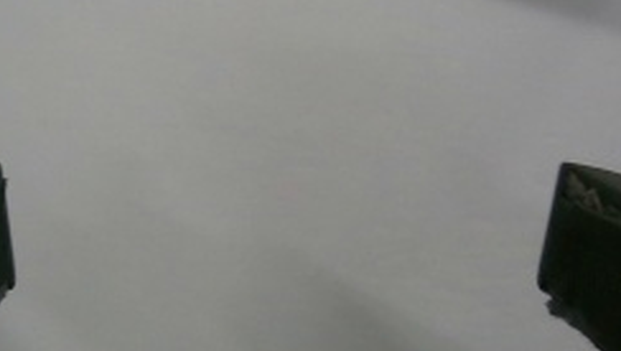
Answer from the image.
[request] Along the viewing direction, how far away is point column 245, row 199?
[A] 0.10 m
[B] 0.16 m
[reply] B
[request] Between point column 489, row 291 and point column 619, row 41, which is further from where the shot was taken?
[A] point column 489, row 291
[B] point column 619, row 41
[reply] B
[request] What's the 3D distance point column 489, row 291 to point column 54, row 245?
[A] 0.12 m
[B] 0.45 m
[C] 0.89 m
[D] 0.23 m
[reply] A
